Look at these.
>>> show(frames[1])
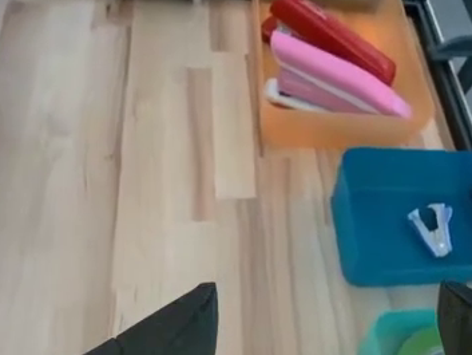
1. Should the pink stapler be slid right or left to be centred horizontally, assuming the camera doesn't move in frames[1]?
Left.
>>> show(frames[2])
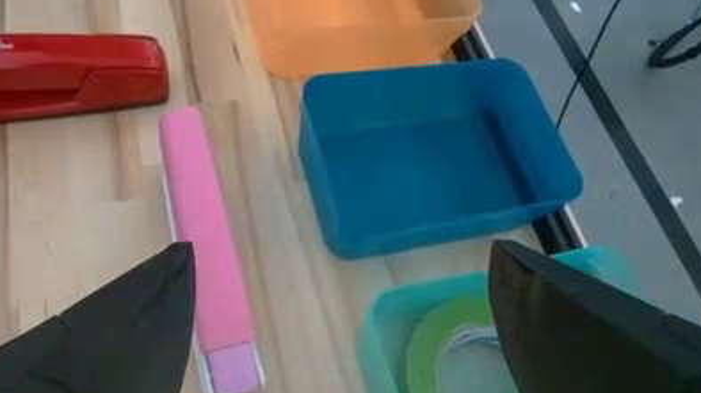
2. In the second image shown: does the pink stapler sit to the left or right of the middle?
Left.
